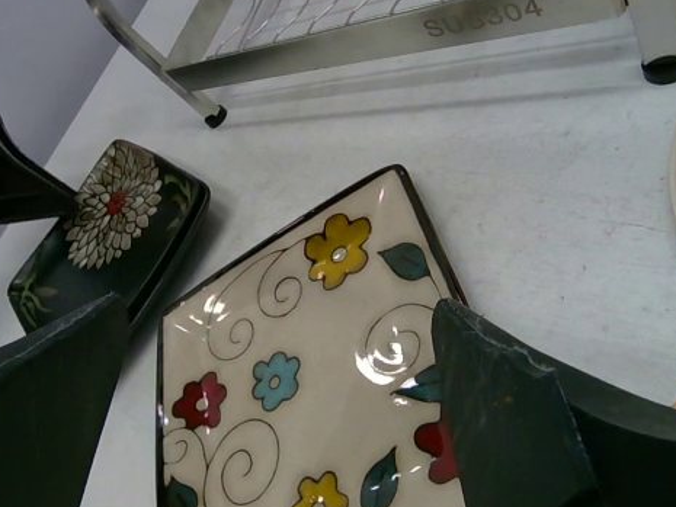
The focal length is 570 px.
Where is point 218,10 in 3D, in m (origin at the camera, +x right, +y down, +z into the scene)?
(-0.116, -0.236, 0.542)

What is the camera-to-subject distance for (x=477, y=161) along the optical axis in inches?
13.40

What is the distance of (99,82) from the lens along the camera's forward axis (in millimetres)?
805

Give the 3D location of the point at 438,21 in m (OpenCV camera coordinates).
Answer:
(0.054, -0.127, 0.311)

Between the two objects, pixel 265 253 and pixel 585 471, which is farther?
pixel 265 253

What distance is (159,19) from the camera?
0.775 metres

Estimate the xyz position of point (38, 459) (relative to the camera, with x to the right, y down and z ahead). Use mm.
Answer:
(-53, 36, 97)

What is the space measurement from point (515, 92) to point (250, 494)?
0.279m

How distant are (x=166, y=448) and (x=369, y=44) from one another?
28.0 cm

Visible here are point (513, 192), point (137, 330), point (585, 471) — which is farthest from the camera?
point (137, 330)

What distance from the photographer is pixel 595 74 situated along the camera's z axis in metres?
0.322

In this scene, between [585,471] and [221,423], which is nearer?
[585,471]

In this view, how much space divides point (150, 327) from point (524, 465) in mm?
397

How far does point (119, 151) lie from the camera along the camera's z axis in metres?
0.551

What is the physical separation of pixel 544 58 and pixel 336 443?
0.255m

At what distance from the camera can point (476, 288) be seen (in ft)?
0.988

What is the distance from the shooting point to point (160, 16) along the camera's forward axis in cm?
78.1

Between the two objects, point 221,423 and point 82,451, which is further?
point 221,423

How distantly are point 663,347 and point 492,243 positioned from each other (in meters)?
0.097

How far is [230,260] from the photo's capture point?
43.0cm

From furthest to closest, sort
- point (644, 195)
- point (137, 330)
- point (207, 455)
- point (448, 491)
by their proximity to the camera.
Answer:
point (137, 330)
point (207, 455)
point (644, 195)
point (448, 491)

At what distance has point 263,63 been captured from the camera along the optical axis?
40.8 cm

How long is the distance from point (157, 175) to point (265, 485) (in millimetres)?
299
